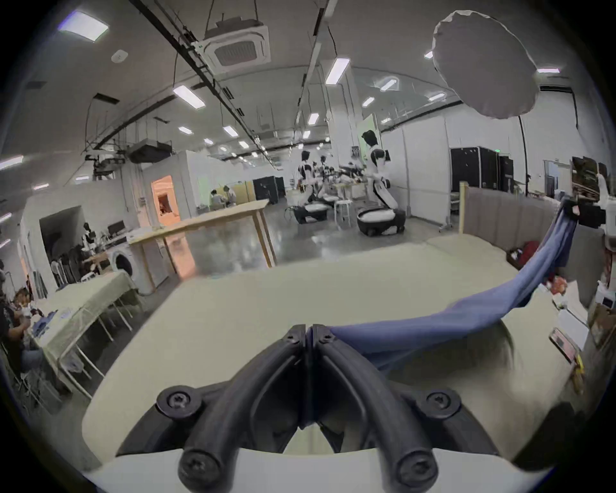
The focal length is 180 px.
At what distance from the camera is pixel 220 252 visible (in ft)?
10.31

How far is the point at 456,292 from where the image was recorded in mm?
545

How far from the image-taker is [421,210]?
110.74 inches

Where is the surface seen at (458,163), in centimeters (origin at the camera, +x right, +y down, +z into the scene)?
(341.8, -191.0, 294.3)

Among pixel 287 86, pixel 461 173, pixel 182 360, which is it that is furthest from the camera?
pixel 287 86

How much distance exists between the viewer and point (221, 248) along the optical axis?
10.858ft

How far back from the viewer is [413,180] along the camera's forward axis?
2801mm

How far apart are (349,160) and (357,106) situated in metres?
1.94

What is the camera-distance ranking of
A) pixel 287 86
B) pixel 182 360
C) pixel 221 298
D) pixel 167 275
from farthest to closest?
pixel 287 86 → pixel 167 275 → pixel 221 298 → pixel 182 360

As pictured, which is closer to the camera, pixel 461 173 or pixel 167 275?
pixel 167 275

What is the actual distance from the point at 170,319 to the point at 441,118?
3548 millimetres

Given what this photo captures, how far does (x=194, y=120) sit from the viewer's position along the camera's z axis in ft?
18.24

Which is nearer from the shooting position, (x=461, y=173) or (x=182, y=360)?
(x=182, y=360)

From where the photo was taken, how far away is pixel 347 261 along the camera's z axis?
3.173 feet

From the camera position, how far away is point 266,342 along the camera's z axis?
1.676 feet

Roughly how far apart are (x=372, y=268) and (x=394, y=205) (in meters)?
1.96

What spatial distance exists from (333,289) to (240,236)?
3686mm

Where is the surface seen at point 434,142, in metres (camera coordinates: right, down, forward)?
(1.928, -1.594, 2.043)

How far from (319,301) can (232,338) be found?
13.70 inches

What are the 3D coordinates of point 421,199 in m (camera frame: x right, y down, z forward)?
(1.989, -0.838, 2.740)

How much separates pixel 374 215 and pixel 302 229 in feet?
4.95

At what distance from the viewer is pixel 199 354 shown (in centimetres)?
46.4

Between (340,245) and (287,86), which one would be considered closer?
(340,245)
